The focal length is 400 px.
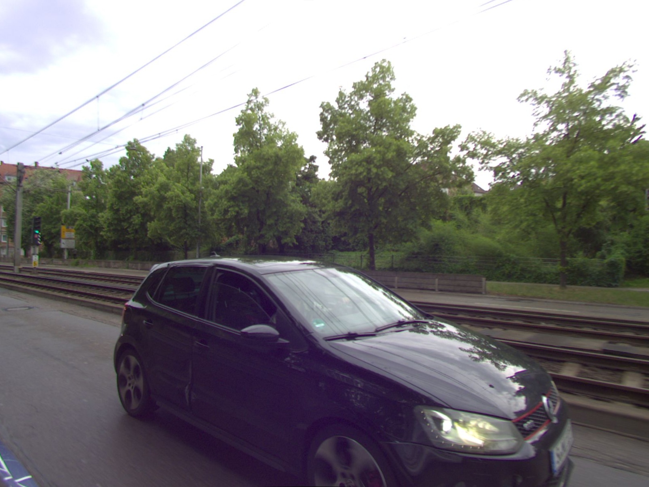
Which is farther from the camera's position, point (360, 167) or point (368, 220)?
point (368, 220)

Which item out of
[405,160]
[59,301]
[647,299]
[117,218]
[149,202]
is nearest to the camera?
[59,301]

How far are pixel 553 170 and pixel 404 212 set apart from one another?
778 centimetres

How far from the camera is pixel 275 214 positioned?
2827cm

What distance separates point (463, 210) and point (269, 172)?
14.0 m

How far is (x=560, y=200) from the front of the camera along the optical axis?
18122 millimetres

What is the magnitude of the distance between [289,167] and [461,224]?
42.4ft

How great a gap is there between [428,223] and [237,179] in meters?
12.4

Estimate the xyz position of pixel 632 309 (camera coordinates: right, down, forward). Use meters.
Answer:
(10.06, 2.08, 13.57)

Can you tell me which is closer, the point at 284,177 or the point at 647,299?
the point at 647,299

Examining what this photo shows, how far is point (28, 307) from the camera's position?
425 inches

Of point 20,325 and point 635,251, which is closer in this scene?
point 20,325

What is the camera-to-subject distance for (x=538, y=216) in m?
16.5

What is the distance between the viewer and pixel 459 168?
22261 millimetres

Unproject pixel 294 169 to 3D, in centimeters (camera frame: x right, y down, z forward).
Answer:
(-214, -517, 2885)

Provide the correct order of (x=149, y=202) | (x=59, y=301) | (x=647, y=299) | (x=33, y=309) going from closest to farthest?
(x=33, y=309) → (x=59, y=301) → (x=647, y=299) → (x=149, y=202)

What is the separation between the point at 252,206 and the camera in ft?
90.9

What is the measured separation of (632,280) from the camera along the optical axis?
20.6 meters

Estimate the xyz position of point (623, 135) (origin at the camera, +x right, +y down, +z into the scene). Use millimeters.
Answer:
(11480, -4044, 15935)

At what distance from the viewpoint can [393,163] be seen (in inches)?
795

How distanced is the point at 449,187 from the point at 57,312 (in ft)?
60.8

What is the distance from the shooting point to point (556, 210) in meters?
18.1

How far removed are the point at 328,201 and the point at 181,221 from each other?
578 inches
